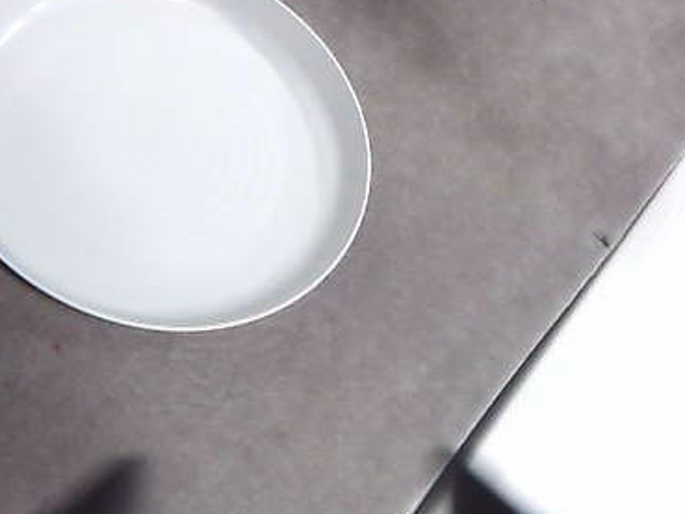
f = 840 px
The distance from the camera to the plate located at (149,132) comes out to 14.5 inches.
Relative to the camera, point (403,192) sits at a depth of 16.3 inches.
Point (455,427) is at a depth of 14.7 inches.
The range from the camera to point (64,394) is 12.3 inches.
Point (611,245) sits 17.8 inches from the camera.
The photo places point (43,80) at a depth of 14.1 inches.
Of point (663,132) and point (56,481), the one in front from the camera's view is point (56,481).
